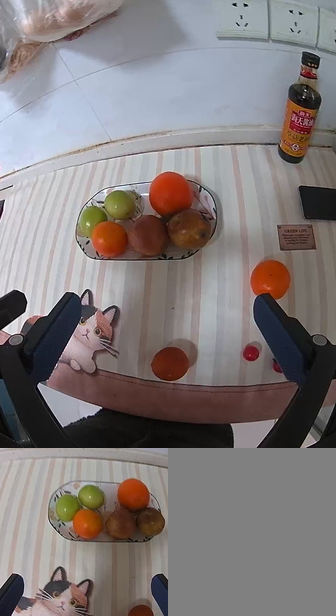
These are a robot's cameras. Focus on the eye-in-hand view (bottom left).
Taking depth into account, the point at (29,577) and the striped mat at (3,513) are 0.186m apart.
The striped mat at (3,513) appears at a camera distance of 0.387m.
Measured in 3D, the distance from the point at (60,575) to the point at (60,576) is 0.003m.
